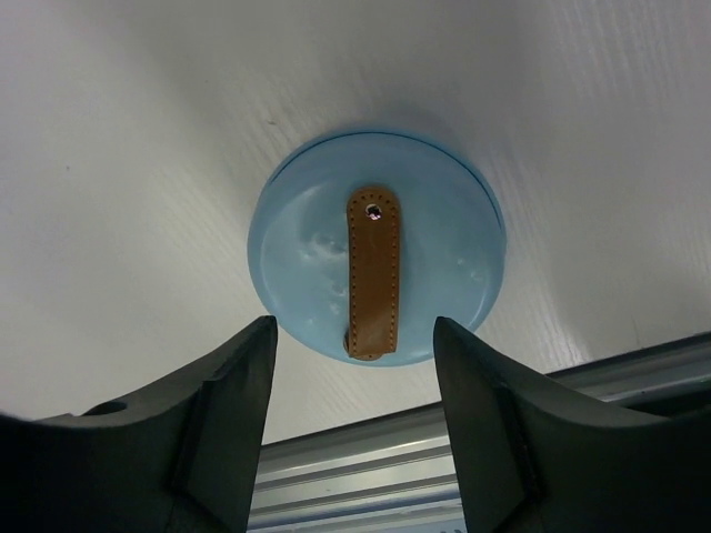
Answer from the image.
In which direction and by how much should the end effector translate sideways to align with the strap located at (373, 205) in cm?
right: 0.7 centimeters
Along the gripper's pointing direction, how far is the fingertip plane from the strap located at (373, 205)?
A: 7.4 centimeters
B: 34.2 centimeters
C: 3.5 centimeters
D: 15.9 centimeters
C
